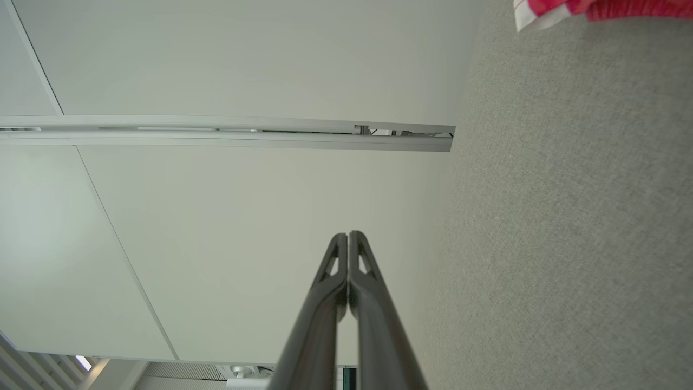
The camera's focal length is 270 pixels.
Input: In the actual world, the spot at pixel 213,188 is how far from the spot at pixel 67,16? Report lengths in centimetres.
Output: ~36.8 centimetres
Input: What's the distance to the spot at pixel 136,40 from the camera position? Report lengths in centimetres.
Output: I'd estimate 44.1 centimetres.
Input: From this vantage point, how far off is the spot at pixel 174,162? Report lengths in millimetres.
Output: 550 millimetres or so.
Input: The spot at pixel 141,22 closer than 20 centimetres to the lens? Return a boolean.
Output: false
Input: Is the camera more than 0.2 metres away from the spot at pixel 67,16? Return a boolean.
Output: true
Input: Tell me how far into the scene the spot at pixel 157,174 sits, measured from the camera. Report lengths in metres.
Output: That's 0.558 metres.
